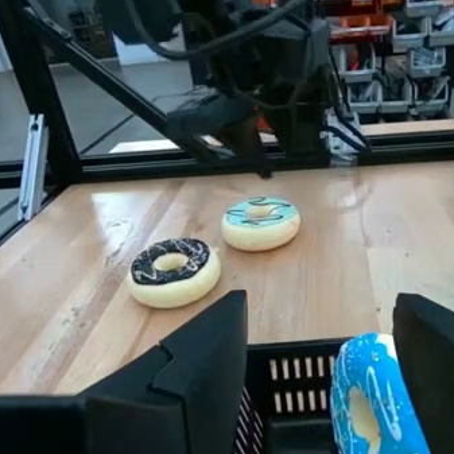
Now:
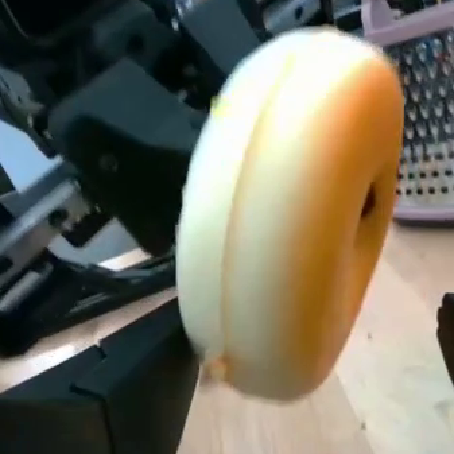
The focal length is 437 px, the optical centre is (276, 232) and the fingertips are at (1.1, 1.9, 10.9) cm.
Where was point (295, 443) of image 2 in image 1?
[322, 302]
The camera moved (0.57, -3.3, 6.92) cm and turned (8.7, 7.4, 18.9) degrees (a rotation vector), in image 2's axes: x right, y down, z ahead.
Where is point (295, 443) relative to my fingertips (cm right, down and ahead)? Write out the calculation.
In image 1: (322, 302)
Lens distortion: small
With the camera's turn undone = (322, 302) rotated by (-8.7, -7.4, -18.9) degrees = (299, 360)
Parallax in y = 360 − 443 = -83 px
Pixels from centre = 360 − 232 = 128 px
Depth = (focal length × move down − pixels from centre × move ahead) / parallax = (437 × (-3.3) − 128 × 6.92) / (-83) = (-1442.1 − 885.76) / (-83) = -2327.86 / (-83) = 28.0 cm
Right of the camera ≈ 1.3 cm
Down from the camera ≈ 13.7 cm
From the fingertips = (right, down, depth) − fingertips = (1.3, 13.7, 28.0) − (1.1, 1.9, 10.9) = (0.2, 11.8, 17.1) cm
Is that point where the fingertips would close? no
